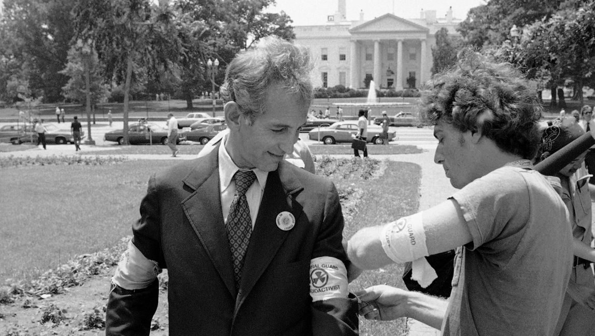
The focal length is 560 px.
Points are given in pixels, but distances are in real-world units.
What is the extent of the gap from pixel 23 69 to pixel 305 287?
7443cm

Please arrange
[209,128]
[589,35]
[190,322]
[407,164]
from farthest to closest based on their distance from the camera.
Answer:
[209,128], [407,164], [589,35], [190,322]

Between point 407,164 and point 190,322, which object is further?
point 407,164

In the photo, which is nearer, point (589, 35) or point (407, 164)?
point (589, 35)

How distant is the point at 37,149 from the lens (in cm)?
2827

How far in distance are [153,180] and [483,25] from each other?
5656 centimetres

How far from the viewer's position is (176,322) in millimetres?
2084

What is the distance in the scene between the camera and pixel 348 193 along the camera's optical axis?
11688 millimetres

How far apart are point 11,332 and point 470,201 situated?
13.9 ft

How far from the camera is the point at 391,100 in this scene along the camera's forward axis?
233 feet

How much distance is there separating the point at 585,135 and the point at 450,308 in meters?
1.60

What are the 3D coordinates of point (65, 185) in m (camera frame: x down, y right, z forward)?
(0.44, -5.70, 13.75)

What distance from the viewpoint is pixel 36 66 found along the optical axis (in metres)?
67.5

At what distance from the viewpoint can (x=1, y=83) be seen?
222 ft

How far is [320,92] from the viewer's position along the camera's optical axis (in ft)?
8.69

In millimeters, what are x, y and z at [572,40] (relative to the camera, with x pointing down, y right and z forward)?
(-1336, 2886, 5875)

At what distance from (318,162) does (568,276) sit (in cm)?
1552

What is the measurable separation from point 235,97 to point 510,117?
99 cm

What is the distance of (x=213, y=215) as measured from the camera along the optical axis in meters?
2.06

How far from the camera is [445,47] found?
7888 cm

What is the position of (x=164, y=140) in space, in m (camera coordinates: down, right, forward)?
(-1.53, -7.45, 31.38)

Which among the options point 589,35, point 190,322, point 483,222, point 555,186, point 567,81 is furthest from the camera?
point 567,81

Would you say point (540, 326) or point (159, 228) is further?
point (159, 228)
